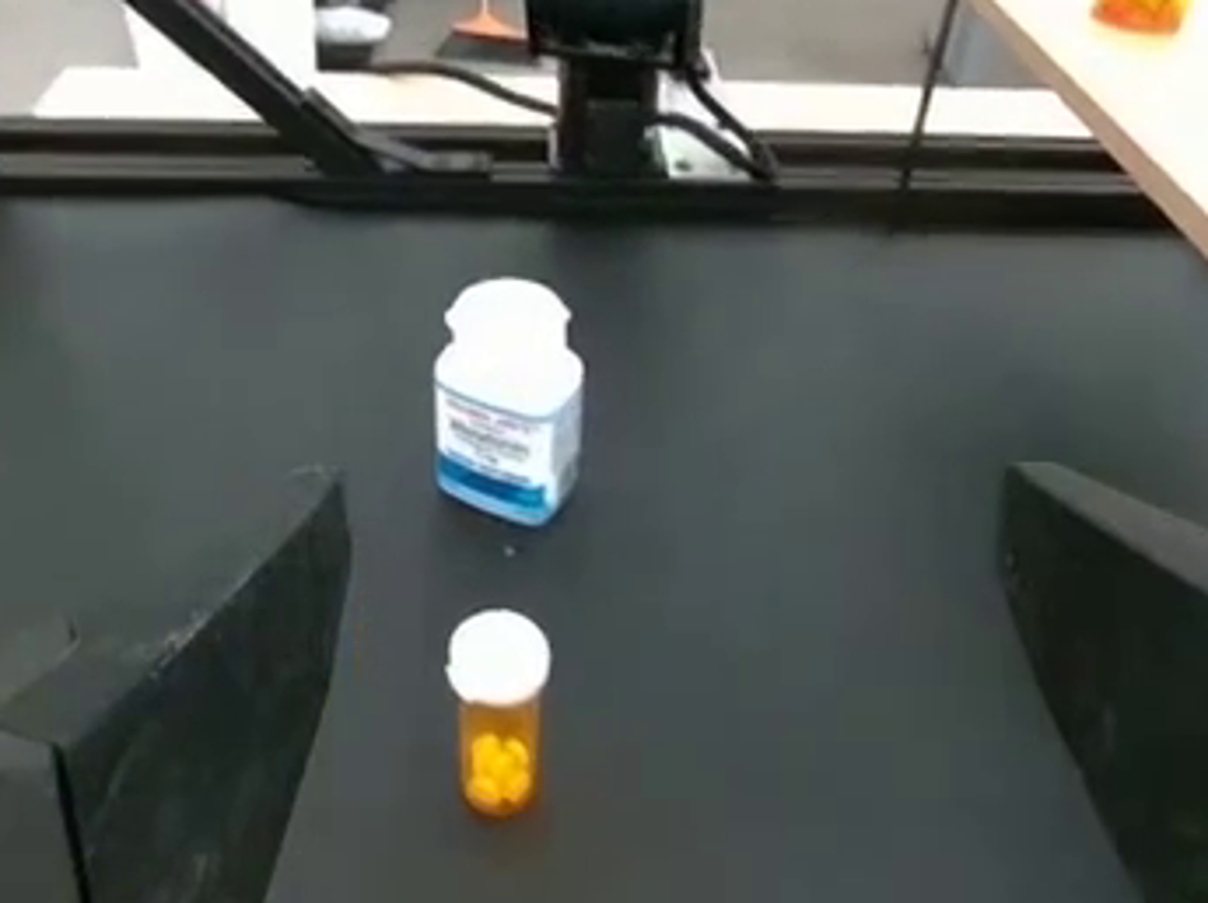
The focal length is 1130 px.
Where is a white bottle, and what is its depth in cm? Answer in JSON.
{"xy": [509, 407], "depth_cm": 40.3}
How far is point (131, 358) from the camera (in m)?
0.506
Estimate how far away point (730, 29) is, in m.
3.167
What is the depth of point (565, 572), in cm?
41.5
